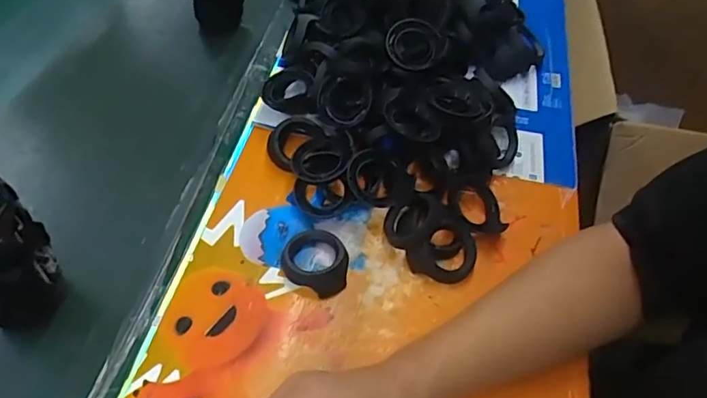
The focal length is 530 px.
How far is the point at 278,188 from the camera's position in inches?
22.01

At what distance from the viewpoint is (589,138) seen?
2.432 ft

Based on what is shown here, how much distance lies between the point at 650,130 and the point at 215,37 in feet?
2.005

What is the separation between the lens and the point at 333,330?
1.535ft

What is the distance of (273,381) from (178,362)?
82 millimetres

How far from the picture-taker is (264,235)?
1.709 feet

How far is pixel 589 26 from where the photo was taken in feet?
3.268

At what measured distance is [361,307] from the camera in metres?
0.481

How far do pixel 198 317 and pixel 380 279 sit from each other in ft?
0.550

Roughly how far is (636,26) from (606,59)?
78mm

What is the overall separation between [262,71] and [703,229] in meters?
0.501

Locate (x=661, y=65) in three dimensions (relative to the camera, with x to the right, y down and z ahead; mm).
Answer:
(622, -270, 1055)

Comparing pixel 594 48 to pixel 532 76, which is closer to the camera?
pixel 532 76

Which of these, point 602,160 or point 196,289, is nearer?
point 196,289

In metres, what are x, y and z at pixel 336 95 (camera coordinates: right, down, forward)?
(-0.019, -0.113, 0.566)

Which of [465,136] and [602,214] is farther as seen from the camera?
[602,214]

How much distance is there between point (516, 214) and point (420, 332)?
0.566ft

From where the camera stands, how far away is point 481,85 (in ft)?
1.914

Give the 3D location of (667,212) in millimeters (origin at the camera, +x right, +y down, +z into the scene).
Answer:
(240, 10, 402)

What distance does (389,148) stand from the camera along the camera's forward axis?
0.559 metres

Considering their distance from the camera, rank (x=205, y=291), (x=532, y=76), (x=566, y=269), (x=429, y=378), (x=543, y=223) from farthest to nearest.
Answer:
(x=532, y=76) → (x=543, y=223) → (x=205, y=291) → (x=566, y=269) → (x=429, y=378)

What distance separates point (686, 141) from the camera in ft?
2.348

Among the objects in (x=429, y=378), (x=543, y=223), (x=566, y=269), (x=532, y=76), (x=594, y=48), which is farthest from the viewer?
(x=594, y=48)
